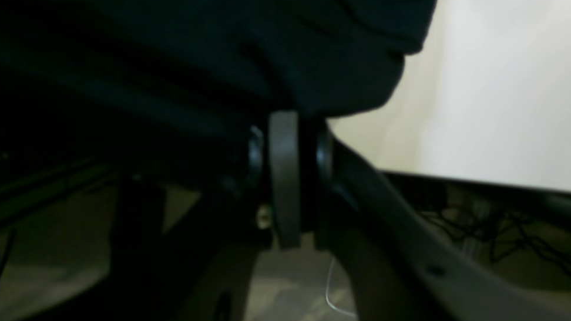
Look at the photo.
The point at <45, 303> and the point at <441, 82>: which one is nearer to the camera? the point at <441, 82>
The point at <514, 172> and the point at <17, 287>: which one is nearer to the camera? the point at <514, 172>
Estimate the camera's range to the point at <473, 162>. 19 centimeters
